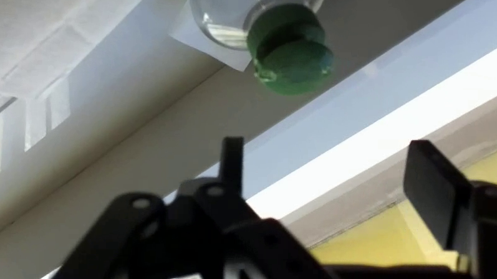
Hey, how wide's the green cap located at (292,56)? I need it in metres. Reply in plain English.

The green cap located at (292,56) is roughly 0.029 meters across.

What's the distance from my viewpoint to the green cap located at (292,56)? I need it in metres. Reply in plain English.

The distance from the camera to the green cap located at (292,56) is 0.173 meters.

